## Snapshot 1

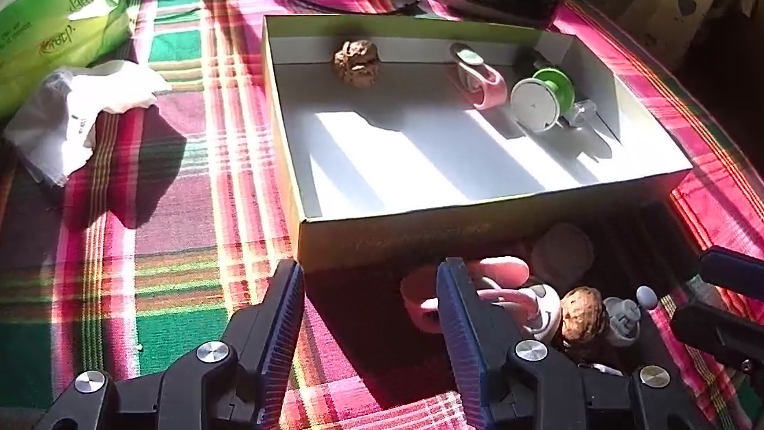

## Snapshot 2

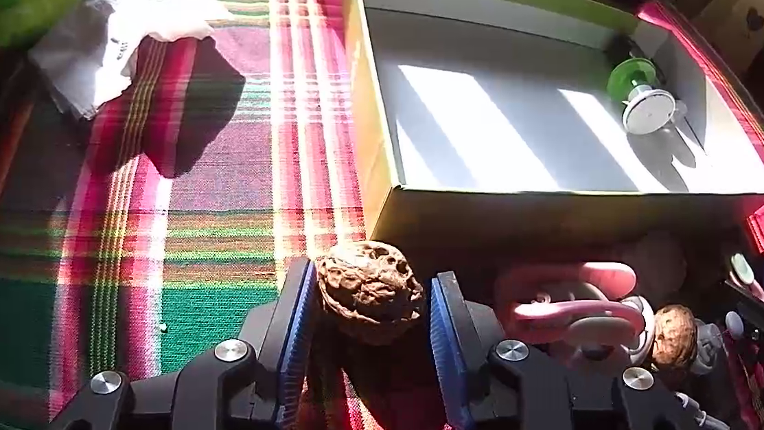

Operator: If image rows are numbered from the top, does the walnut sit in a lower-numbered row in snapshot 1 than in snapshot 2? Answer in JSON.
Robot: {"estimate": "yes"}
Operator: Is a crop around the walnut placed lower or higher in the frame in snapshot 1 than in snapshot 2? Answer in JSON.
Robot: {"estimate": "higher"}
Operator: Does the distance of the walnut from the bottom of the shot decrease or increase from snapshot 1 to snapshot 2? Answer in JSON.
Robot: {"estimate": "decrease"}
